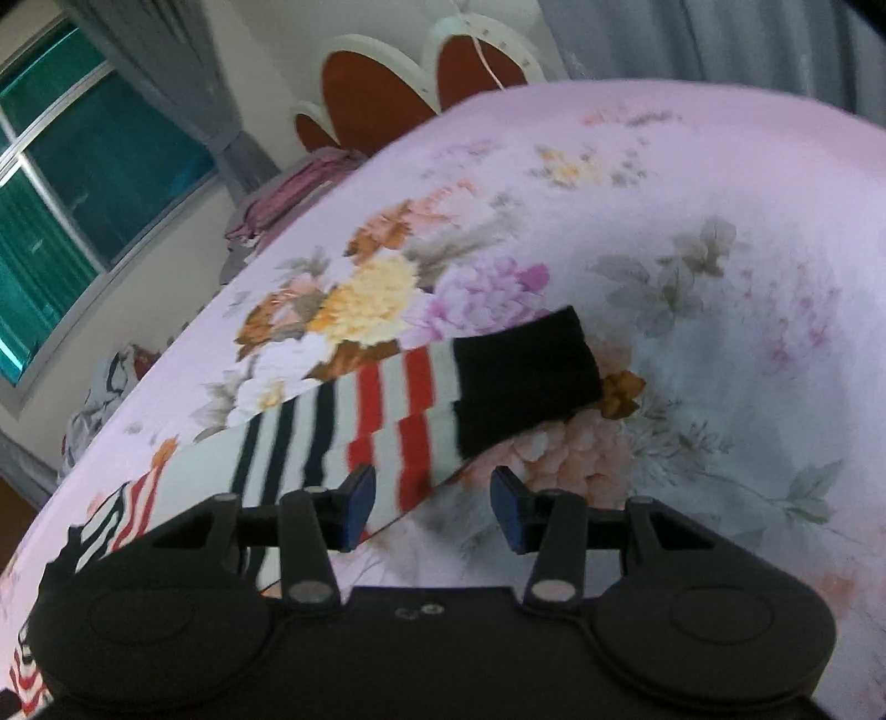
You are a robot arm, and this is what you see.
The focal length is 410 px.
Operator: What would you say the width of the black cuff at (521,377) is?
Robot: 7.6 centimetres
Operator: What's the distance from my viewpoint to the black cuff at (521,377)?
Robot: 20.9 centimetres or so.
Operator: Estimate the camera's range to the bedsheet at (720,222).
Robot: Around 21.3 centimetres.
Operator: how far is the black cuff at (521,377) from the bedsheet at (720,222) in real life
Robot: About 17.9 centimetres.
